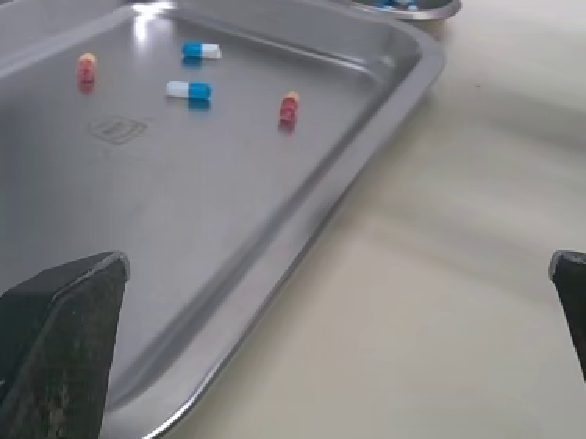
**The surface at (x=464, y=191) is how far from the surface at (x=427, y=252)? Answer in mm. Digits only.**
48

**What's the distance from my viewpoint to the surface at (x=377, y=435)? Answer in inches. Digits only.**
6.2

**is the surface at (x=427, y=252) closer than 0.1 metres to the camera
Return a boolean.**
false

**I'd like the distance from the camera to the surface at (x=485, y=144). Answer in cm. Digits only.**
28.7

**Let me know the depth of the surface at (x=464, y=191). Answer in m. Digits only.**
0.253

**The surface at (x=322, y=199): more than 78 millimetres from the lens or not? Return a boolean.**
true

